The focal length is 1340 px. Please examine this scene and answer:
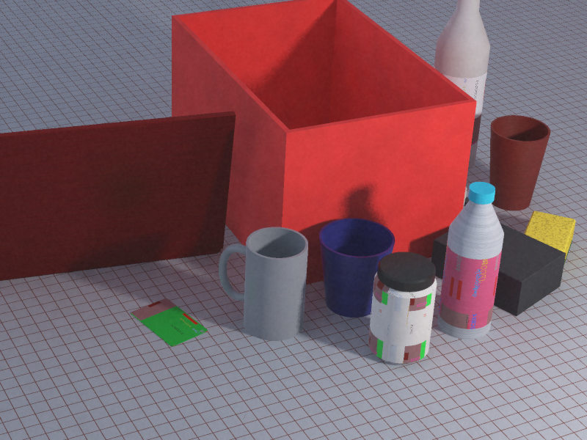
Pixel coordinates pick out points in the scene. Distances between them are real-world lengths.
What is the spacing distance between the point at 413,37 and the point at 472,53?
21.10 inches

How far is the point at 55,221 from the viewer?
1.629m

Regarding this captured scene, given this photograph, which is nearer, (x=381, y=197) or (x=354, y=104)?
(x=381, y=197)

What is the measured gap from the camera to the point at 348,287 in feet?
5.268

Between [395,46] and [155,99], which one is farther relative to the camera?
[155,99]

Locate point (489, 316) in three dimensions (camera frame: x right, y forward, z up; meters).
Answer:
(0.235, 1.607, -0.115)

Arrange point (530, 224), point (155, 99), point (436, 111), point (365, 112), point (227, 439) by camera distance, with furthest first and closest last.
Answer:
1. point (155, 99)
2. point (365, 112)
3. point (530, 224)
4. point (436, 111)
5. point (227, 439)

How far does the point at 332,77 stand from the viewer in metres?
2.015

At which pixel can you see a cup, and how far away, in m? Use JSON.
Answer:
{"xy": [516, 159], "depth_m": 1.829}

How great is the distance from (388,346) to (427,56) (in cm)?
90.9

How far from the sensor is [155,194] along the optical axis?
1.647 metres

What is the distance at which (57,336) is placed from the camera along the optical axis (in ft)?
5.158

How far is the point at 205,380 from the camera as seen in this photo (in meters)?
1.515

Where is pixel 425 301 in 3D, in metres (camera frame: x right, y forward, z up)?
(0.148, 1.514, -0.092)

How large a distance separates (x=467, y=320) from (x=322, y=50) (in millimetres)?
564

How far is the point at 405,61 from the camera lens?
180.1 cm

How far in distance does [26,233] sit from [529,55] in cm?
108.1

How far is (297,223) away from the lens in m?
1.640
